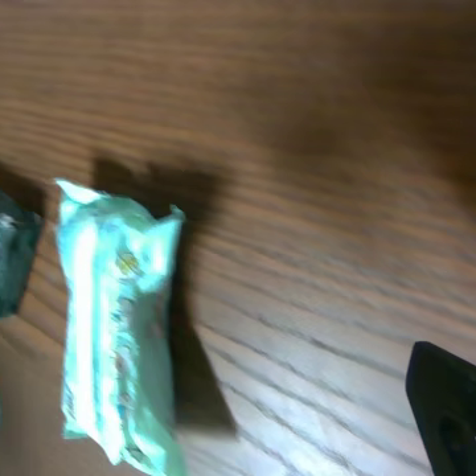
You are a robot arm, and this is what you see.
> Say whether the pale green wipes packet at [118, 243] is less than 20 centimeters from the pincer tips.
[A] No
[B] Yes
B
